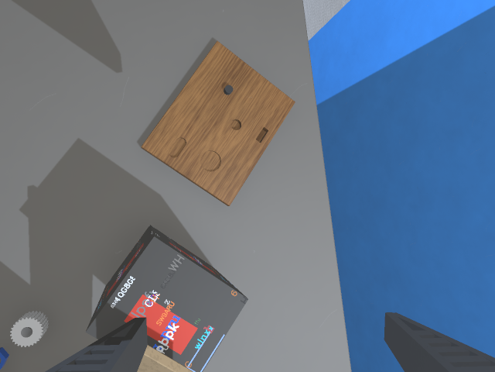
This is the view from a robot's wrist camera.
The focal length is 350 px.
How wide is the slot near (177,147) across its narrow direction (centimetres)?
About 1 cm
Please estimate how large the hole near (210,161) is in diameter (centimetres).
About 2 cm
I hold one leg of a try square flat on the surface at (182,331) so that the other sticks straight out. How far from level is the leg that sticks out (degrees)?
About 90°
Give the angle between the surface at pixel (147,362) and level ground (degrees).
About 48°
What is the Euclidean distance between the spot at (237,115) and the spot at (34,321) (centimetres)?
About 27 cm
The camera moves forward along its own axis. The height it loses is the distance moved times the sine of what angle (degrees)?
About 73°
